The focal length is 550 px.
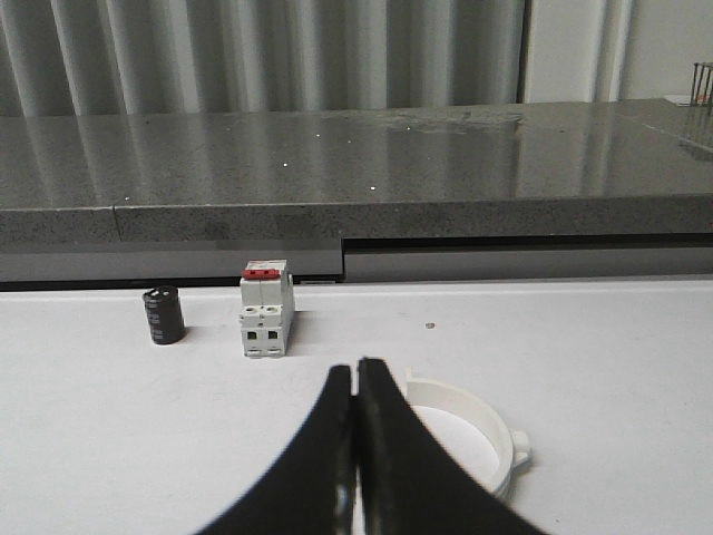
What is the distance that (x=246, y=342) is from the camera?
471mm

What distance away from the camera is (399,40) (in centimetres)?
106.5

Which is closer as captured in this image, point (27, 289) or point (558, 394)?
point (558, 394)

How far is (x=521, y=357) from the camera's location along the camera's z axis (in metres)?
0.466

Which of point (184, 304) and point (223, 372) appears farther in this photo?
point (184, 304)

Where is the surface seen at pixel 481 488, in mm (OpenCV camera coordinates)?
(16, 29, 68)

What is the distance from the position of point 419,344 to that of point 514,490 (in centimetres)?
16.8

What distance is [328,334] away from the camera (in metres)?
0.506

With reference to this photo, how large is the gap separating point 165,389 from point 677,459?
1.214 ft

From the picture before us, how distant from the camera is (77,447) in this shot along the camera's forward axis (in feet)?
1.260

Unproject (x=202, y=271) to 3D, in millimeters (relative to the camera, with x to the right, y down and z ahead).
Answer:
(-163, 18, 595)

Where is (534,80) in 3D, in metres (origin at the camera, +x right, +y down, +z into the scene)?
(0.351, -0.336, 1.069)

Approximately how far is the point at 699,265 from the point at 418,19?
27.45 inches

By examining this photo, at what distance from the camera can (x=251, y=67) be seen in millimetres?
1086

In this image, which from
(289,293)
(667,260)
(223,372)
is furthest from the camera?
(667,260)

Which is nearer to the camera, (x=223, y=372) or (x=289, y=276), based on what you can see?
(x=223, y=372)

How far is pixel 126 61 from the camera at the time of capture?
1082mm

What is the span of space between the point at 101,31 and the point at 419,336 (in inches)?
37.52

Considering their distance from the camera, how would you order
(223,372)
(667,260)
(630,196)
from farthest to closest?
(667,260) → (630,196) → (223,372)

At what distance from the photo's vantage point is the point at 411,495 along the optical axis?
0.068 metres

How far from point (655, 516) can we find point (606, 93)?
949mm

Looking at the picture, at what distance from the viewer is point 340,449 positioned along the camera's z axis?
0.266ft

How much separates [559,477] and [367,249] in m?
0.316
